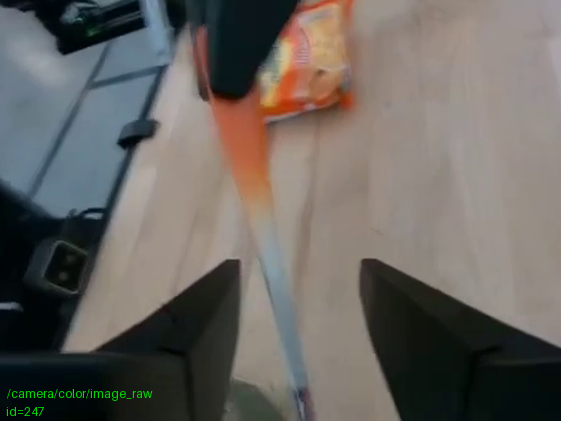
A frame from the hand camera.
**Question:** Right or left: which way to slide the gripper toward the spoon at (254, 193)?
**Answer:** left

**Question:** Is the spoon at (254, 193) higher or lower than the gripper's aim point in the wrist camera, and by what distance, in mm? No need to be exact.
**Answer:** up: 20 millimeters

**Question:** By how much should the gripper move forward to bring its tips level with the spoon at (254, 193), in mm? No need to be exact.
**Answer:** 10 millimeters

